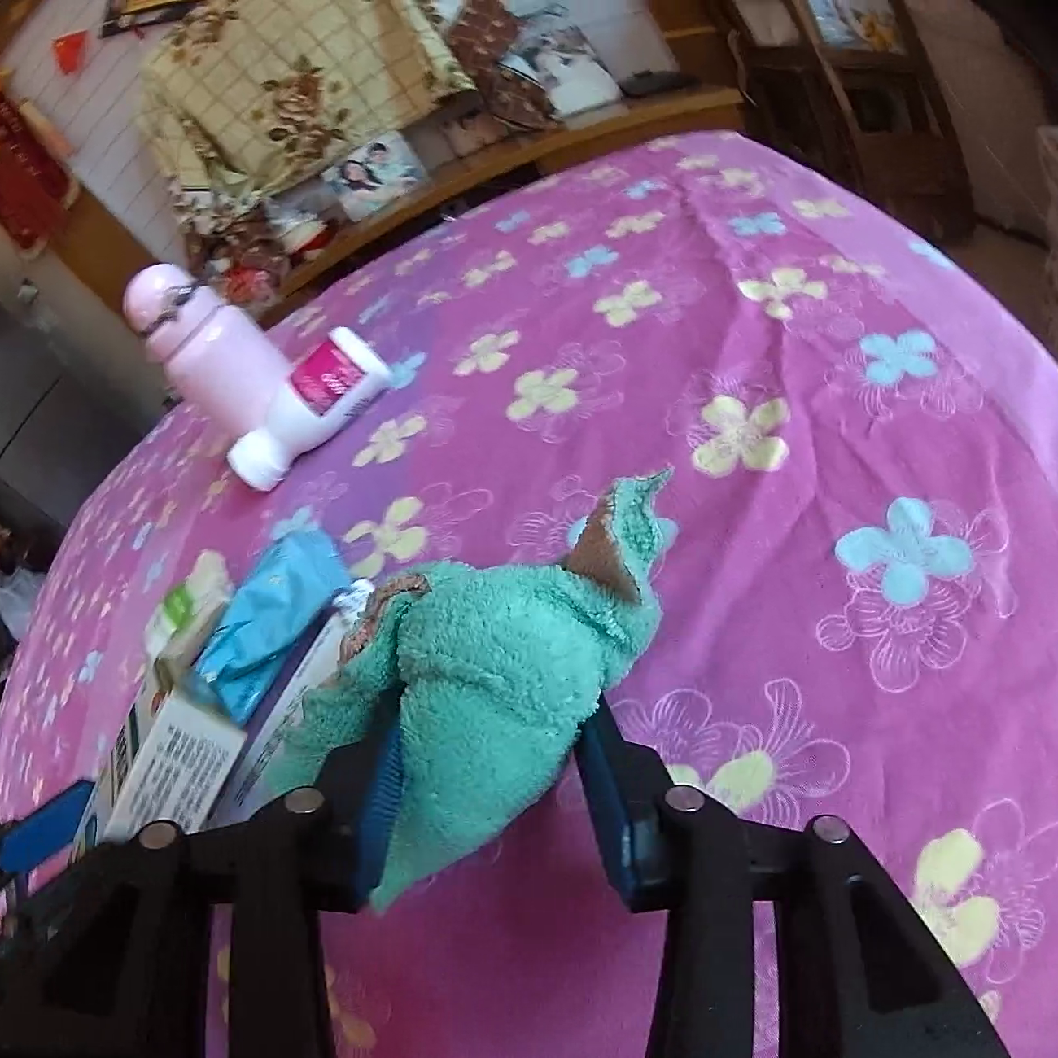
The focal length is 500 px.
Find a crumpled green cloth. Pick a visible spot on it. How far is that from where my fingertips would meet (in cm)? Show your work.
Where the fingertips would meet: pixel (487, 717), depth ≈ 12.9 cm
Crumpled green cloth: pixel (502, 651), depth ≈ 9.9 cm
Forward = object depth − fingertip depth = 9.9 − 12.9 = -3.0 cm
Right of the fingertips ≈ 0.3 cm
Down from the fingertips ≈ -2.2 cm
Total distance = √(forward² + right² + down²) = √((-3.0)² + 0.3² + (-2.2)²) = 3.7 cm
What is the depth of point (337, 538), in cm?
23.9
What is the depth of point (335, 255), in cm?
107.6
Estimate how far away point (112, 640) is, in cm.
35.6
